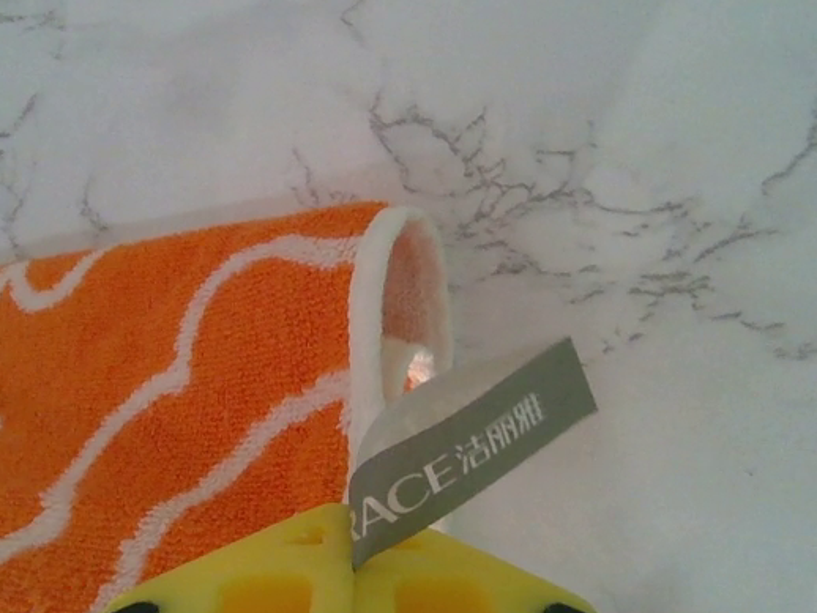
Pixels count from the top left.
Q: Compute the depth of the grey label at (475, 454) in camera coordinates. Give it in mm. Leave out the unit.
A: 72
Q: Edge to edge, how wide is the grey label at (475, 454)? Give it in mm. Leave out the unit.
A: 14
